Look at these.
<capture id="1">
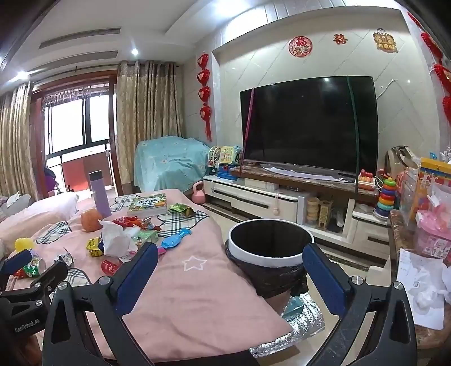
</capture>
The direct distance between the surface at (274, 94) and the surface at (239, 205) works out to one hundred five centimetres.
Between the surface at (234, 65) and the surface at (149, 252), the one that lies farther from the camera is the surface at (234, 65).
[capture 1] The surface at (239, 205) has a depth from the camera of one hundred sixty-one centimetres.
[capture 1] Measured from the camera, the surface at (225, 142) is two hundred ten centimetres away.
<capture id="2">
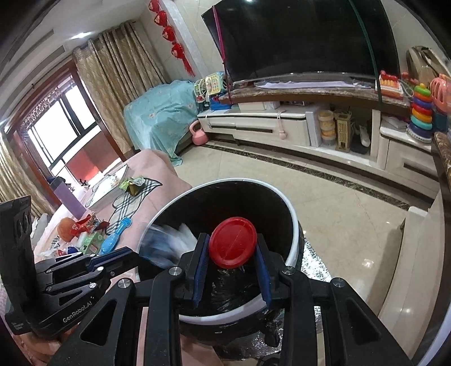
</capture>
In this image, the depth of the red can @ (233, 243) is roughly eleven centimetres.
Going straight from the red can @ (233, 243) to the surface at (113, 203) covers forty-nine centimetres.
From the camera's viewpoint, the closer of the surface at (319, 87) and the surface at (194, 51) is the surface at (319, 87).
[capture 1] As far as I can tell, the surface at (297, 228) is forty-three centimetres from the camera.
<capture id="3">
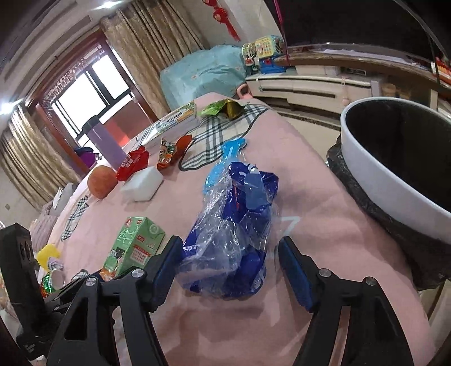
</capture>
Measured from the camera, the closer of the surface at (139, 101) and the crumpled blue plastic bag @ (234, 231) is the crumpled blue plastic bag @ (234, 231).
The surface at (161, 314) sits eleven centimetres from the camera.
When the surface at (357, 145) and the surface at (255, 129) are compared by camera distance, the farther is the surface at (255, 129).
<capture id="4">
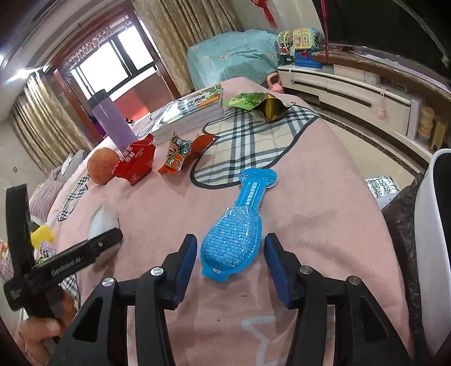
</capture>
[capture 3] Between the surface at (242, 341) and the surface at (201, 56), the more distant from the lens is the surface at (201, 56).
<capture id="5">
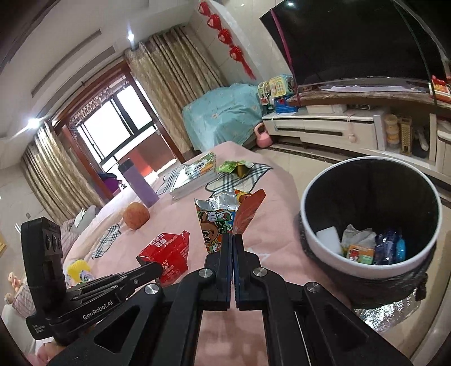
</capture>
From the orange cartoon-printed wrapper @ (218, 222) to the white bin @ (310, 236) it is ten centimetres.
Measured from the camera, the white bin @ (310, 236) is sixteen centimetres away.
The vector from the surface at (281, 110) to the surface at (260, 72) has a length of fifty-seven centimetres.
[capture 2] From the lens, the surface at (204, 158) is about one hundred fifty-four centimetres away.
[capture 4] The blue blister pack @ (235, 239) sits eleven centimetres from the camera.
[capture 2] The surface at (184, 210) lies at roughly twenty-seven centimetres from the camera.
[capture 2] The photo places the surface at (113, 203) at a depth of forty-four centimetres.
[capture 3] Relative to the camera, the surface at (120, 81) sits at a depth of two hundred fifty-four centimetres.
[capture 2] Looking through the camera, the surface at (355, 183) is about seventy-three centimetres away.
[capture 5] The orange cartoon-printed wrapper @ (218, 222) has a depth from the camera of thirteen centimetres.
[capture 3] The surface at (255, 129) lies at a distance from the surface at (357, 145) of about seventeen centimetres.
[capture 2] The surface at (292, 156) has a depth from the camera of one hundred seven centimetres.
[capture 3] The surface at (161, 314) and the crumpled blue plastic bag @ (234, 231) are ten centimetres apart.
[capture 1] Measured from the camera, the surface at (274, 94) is one hundred twenty-four centimetres away.
